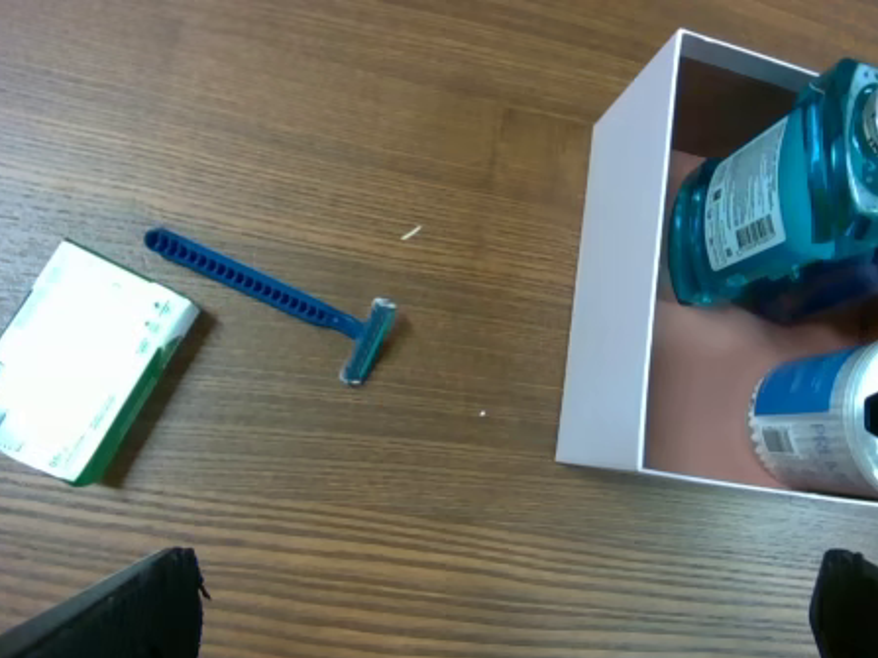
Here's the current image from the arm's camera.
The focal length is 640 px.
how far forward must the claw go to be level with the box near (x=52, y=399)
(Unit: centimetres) About 14.7 centimetres.
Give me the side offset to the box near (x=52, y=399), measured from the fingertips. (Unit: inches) Left 7.1 inches.
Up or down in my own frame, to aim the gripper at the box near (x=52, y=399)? Down.
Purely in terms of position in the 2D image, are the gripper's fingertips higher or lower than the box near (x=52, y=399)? Lower.
